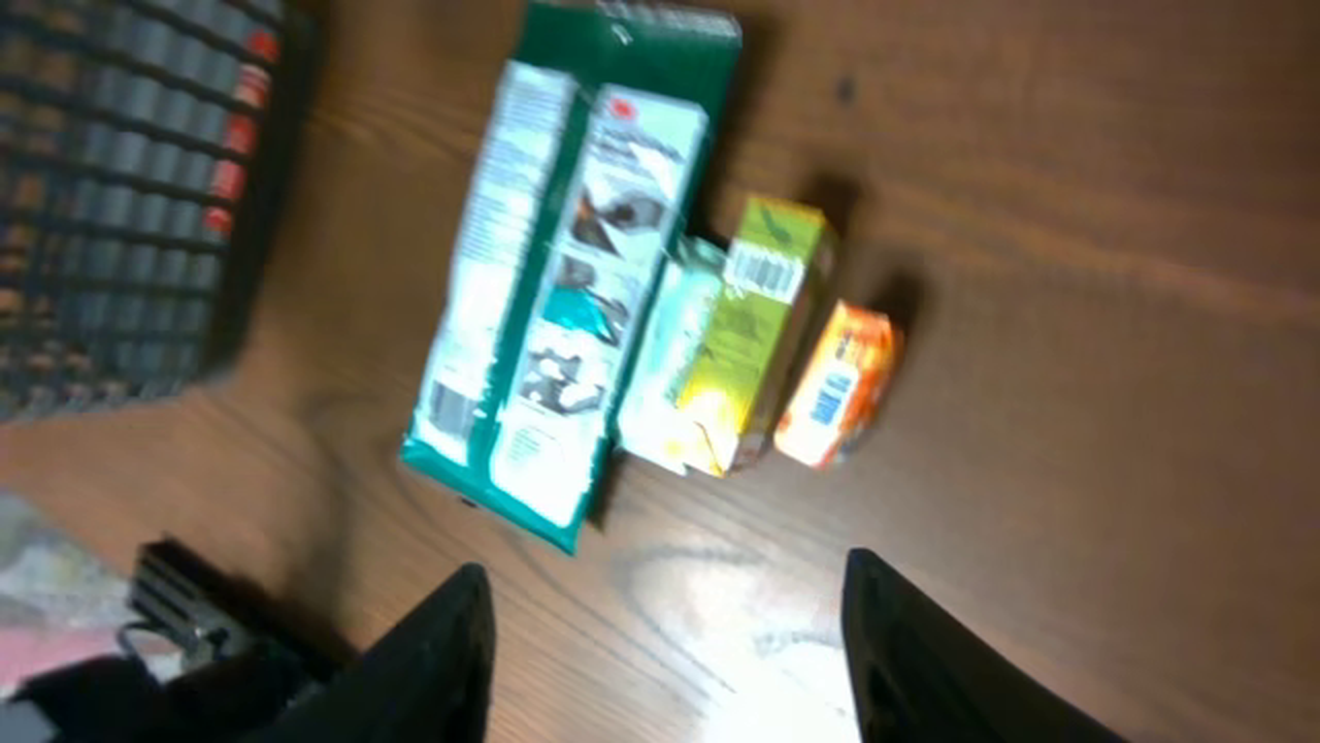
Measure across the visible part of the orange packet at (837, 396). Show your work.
True size ≈ 7.3 cm
Opposite edges: (805, 464), (877, 315)
Size in pixels = √((877 − 805)² + (464 − 315)²) = 165 px
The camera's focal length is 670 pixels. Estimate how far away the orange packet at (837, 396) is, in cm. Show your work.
Distance from the camera = focal length × true size ÷ size in pixels = 670 × 7.3 ÷ 165 = 29.6 cm
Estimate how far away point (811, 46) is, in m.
0.361
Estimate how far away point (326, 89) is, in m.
0.528
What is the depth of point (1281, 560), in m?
0.270
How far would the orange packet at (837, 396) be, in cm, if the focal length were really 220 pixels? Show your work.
Distance from the camera = focal length × true size ÷ size in pixels = 220 × 7.3 ÷ 165 = 9.7 cm
